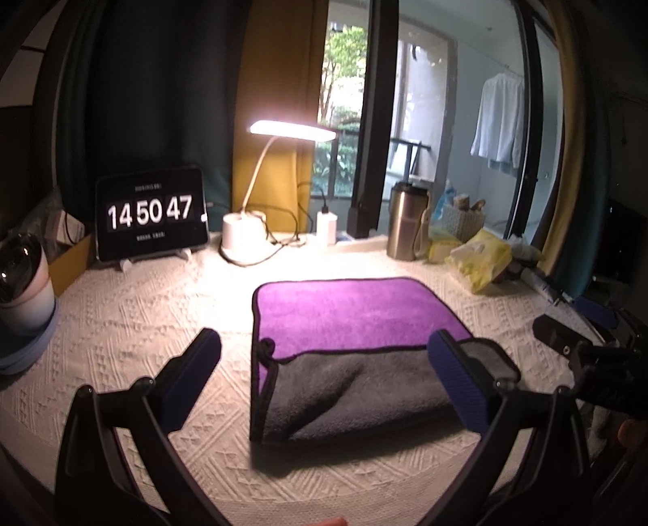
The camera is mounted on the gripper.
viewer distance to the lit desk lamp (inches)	18
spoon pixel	Not in view.
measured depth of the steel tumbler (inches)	19
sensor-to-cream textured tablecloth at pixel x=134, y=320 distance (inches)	10
